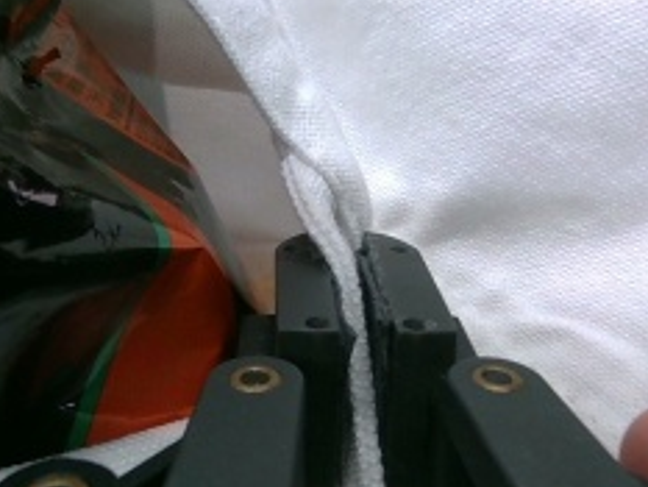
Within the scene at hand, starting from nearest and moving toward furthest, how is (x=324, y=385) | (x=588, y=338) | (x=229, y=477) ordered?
1. (x=229, y=477)
2. (x=324, y=385)
3. (x=588, y=338)

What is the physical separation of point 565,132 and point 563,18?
0.031 meters

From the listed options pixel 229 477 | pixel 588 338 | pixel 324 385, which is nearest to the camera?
pixel 229 477

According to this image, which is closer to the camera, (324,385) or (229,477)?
(229,477)

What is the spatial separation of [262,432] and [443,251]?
0.362 feet

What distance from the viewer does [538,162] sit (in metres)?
0.156

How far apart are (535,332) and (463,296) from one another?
0.066 feet

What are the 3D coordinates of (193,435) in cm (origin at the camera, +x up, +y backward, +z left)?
(-2.0, -6.1, 1.4)

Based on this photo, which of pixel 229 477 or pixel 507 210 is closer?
pixel 229 477

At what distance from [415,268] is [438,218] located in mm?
70

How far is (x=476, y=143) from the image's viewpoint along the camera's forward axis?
159 mm

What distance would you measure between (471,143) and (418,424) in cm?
9.7

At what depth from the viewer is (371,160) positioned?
0.163m

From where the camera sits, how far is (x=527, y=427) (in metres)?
0.066

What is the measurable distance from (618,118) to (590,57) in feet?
0.057

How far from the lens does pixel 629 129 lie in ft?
0.518

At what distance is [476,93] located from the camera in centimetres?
16.2

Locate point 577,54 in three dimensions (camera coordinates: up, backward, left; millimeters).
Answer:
(49, -160, -65)

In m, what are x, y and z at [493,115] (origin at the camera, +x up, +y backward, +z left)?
(0.033, -0.159, -0.044)

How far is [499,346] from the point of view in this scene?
0.155 meters

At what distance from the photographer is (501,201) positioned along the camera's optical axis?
0.525 ft

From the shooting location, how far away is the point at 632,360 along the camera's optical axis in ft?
0.469
